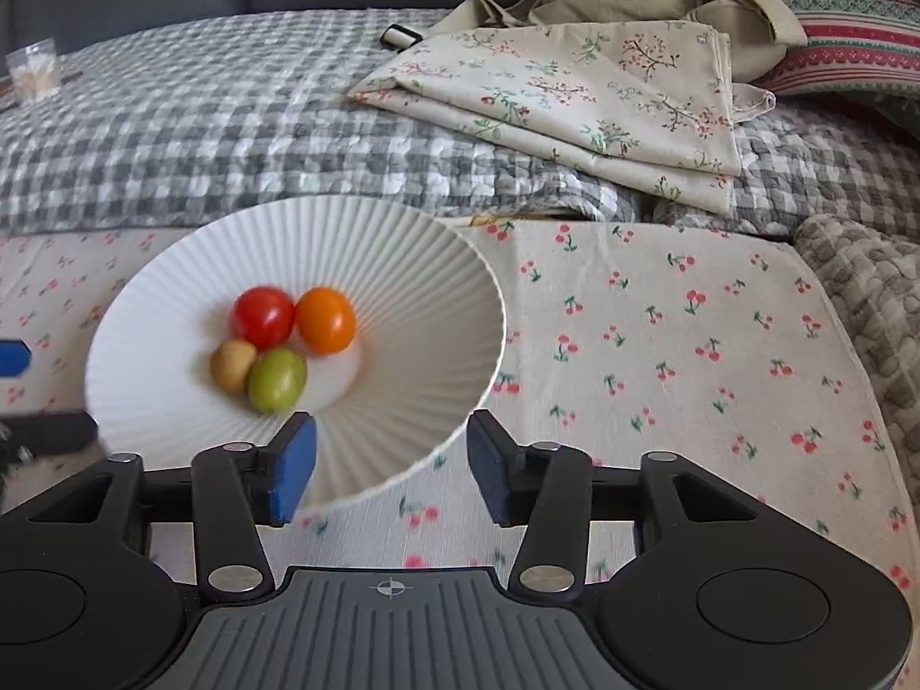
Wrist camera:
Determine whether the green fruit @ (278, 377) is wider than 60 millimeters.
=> Nope.
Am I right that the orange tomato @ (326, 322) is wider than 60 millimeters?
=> Nope.
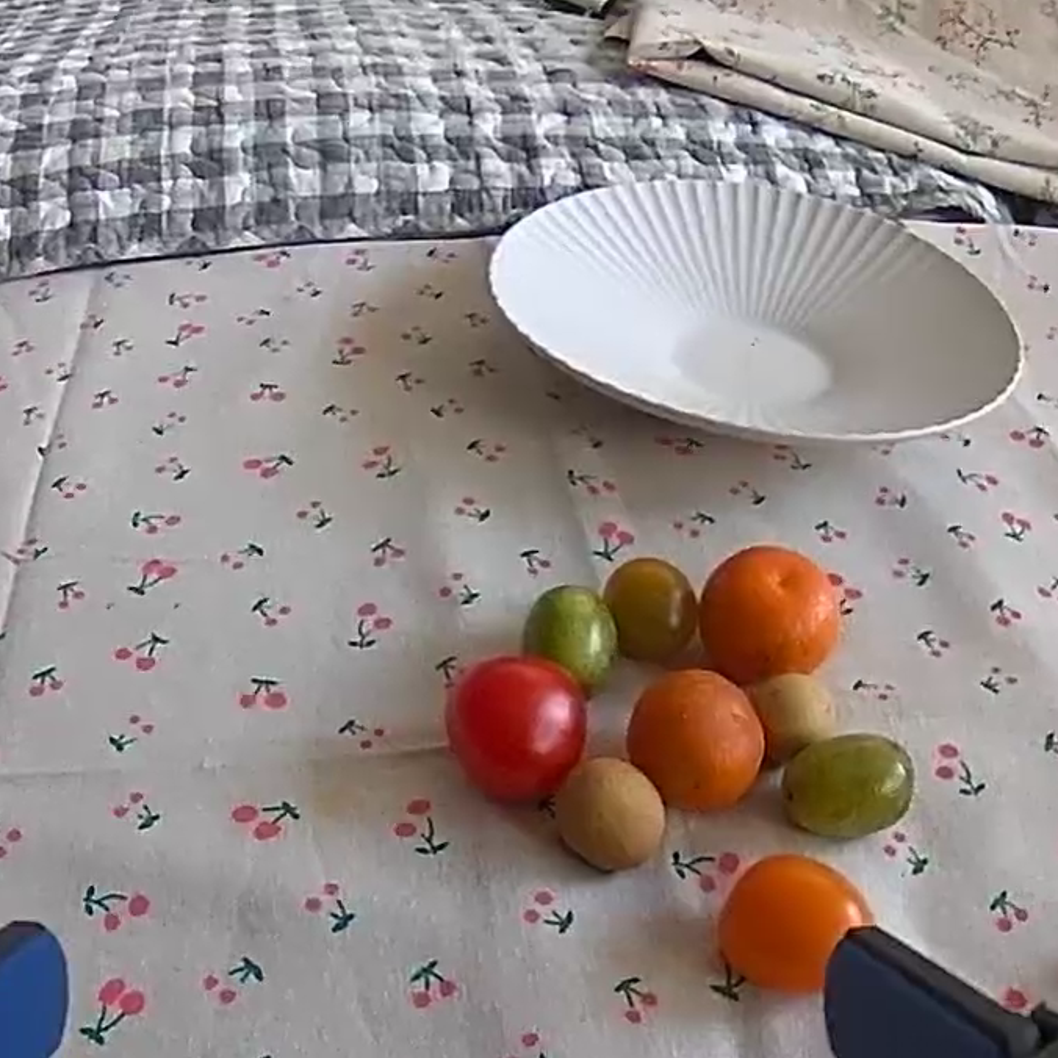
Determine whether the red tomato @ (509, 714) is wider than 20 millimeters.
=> Yep.
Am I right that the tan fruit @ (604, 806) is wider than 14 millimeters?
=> Yep.
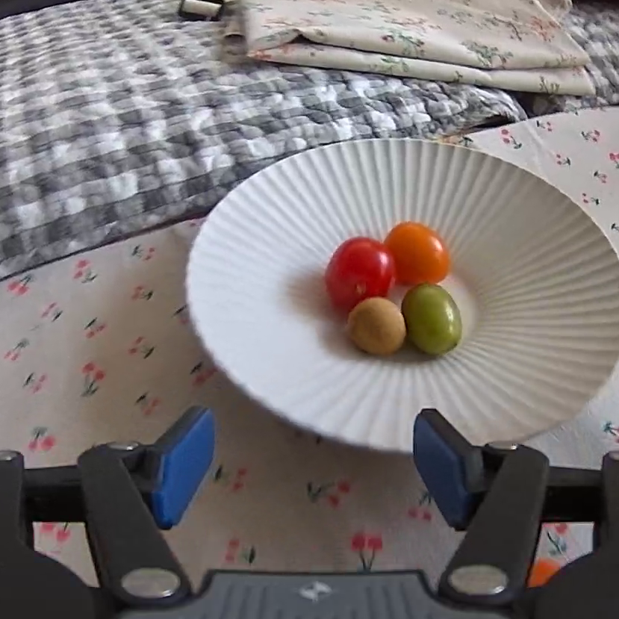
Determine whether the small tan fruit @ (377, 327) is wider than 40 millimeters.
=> Nope.
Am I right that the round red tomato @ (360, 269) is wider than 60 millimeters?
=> Nope.
